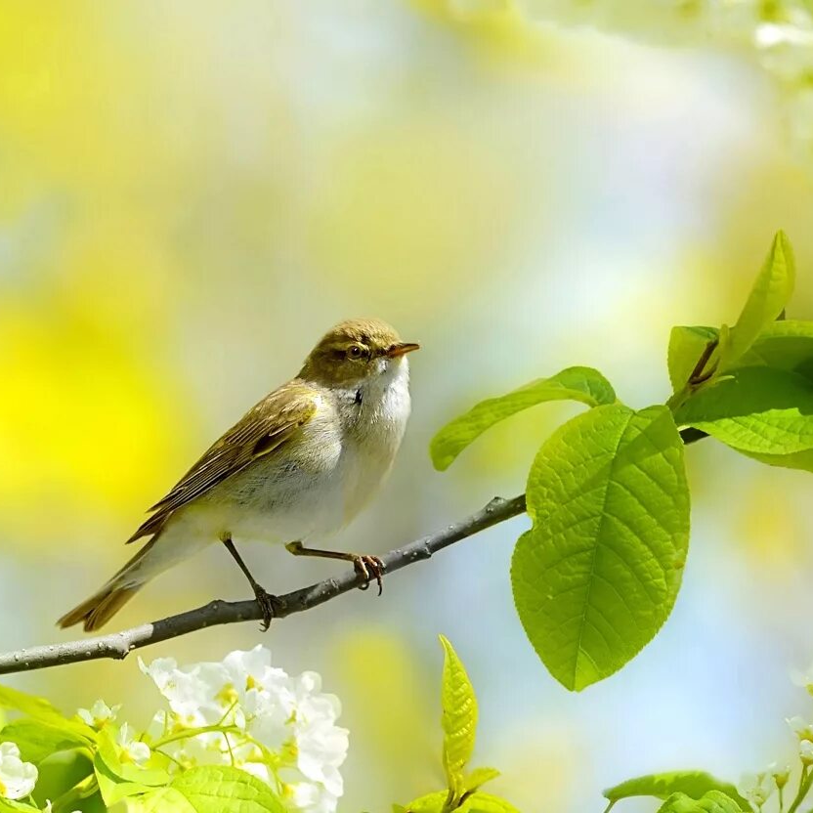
**How far are the white flower cluster located at (x=254, y=725) and the green leaf located at (x=601, y=541) from each other (mm)?**
108

**How far are the spot at pixel (x=194, y=500) and the spot at pixel (x=345, y=485) from each other (mm)?**
58

**How far are the spot at pixel (x=639, y=419) and the spot at pixel (x=353, y=483) from each other (mm)?**
256

